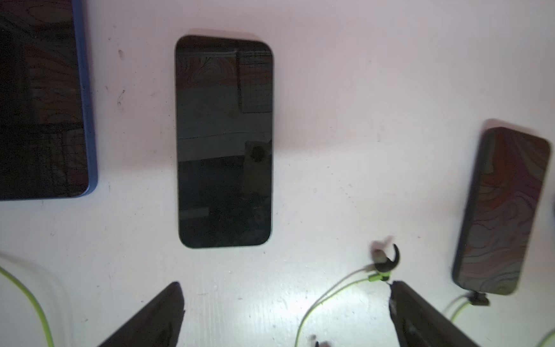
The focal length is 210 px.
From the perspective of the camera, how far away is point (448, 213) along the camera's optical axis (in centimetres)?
19.8

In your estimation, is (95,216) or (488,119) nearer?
(95,216)

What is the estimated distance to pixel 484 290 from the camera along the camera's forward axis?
202 mm

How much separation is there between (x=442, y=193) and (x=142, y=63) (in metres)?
0.274

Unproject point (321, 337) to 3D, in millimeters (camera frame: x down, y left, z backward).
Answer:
(137, -39, -188)

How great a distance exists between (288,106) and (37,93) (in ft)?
0.556

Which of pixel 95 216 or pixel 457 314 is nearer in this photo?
pixel 95 216

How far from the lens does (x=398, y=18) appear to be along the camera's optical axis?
18.4 cm

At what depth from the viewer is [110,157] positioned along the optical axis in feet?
0.532

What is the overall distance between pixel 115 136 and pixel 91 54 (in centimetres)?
5.5

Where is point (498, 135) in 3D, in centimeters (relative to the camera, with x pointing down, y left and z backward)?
(-3.4, -20.9, -19.3)

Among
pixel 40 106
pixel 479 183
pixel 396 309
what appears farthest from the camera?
pixel 479 183

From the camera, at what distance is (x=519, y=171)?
198mm

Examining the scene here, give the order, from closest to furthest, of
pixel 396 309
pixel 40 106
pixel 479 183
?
pixel 396 309
pixel 40 106
pixel 479 183

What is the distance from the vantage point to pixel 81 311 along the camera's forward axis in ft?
0.540

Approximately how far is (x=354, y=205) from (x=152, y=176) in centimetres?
16.5

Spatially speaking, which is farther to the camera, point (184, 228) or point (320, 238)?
point (320, 238)

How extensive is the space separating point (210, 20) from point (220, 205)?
5.22 inches

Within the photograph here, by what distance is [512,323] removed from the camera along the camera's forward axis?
0.698ft

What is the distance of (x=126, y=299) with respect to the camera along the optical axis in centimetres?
16.8

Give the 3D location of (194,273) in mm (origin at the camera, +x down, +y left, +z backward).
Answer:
(75, 65, -173)

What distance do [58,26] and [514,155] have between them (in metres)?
0.381

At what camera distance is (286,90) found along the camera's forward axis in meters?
0.175
